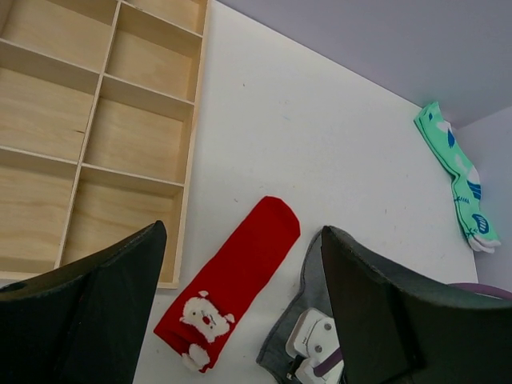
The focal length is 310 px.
From the camera's view, which way would the red sock located at (198, 324) have to be slid to move it toward the gripper, left or right? Format: JSON Answer: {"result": "right"}
If the gripper moved sideways into the red sock located at (198, 324), which side of the gripper, left or right, would trail behind the contact, as the camera sees it? Format: JSON Answer: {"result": "right"}
